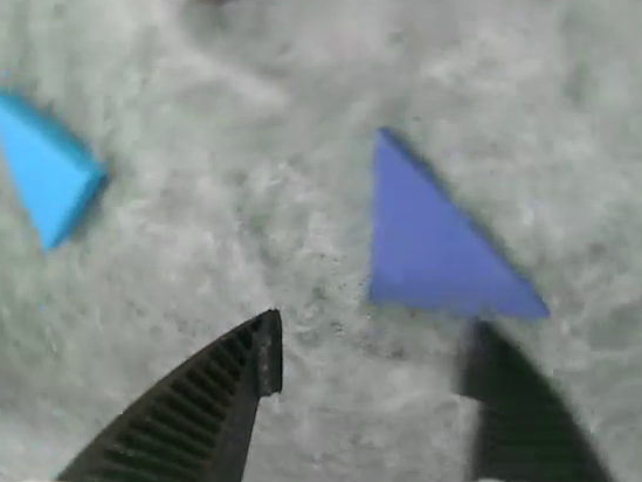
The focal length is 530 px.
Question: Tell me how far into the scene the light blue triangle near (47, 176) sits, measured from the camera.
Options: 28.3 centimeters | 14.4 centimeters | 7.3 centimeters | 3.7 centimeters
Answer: 14.4 centimeters

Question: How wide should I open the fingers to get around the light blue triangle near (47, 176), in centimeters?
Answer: 2.1 centimeters

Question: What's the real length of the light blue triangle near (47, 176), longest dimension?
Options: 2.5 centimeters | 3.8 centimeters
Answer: 3.8 centimeters

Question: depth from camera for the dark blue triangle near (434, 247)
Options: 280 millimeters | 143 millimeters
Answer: 143 millimeters

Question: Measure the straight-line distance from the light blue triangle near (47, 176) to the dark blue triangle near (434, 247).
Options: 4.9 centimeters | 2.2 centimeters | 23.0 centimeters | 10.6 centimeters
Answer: 10.6 centimeters

